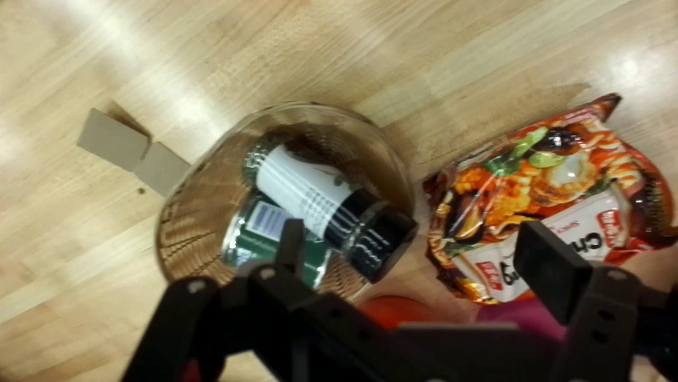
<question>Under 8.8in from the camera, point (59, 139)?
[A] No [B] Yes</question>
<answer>[A] No</answer>
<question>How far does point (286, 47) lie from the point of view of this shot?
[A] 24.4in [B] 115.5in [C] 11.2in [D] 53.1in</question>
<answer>[C] 11.2in</answer>
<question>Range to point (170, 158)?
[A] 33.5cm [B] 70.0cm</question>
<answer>[A] 33.5cm</answer>
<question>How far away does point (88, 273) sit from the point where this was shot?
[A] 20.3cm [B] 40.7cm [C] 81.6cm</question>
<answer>[B] 40.7cm</answer>
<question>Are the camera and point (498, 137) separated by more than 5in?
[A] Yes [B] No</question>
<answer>[A] Yes</answer>
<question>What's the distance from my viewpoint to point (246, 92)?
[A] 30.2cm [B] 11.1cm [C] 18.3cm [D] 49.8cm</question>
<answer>[A] 30.2cm</answer>
